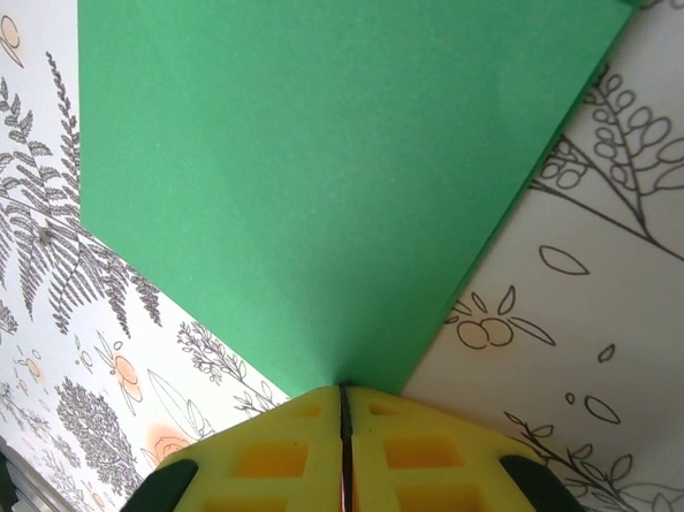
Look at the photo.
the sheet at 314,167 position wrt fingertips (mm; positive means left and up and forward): [+6, +50, +3]
